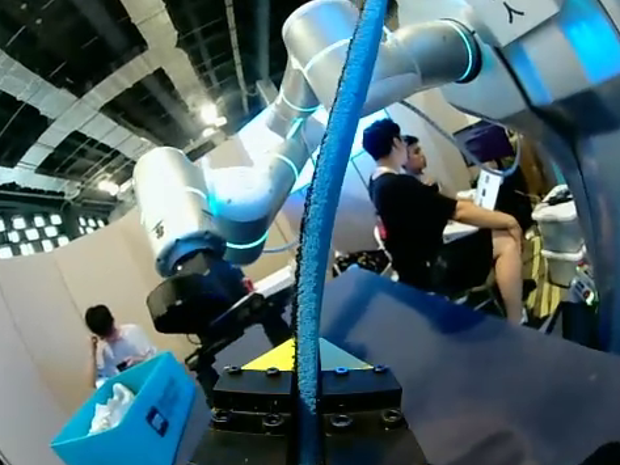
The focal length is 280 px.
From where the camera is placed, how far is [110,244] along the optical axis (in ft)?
7.325

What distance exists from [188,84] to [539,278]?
18.700ft

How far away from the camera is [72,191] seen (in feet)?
15.616

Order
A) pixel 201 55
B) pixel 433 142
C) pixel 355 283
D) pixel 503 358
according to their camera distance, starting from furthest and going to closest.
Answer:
pixel 201 55, pixel 433 142, pixel 355 283, pixel 503 358

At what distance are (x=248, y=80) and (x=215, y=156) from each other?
4380mm

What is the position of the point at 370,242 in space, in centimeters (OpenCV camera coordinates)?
(47.8, 8.3, 216.7)

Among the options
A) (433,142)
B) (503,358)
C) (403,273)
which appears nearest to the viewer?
(503,358)

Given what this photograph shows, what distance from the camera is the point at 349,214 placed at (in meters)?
2.162

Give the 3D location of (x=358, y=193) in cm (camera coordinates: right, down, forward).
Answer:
(37.8, -30.7, 213.0)

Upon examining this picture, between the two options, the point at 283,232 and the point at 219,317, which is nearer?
the point at 219,317

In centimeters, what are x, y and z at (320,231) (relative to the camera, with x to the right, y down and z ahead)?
(0.3, 0.0, 7.7)

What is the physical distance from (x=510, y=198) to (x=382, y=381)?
8.029 feet

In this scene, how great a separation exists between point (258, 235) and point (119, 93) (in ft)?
16.463

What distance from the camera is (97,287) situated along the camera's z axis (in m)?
1.989

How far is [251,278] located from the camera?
7.402 feet

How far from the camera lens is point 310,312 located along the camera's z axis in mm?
79

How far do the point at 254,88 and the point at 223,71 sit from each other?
1122 millimetres

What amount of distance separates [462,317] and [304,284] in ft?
1.502

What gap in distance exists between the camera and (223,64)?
468.1 centimetres

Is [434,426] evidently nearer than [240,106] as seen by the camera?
Yes

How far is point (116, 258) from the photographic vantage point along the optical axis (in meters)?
2.225

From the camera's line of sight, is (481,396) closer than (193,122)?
Yes

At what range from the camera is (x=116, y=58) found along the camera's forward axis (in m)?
2.816
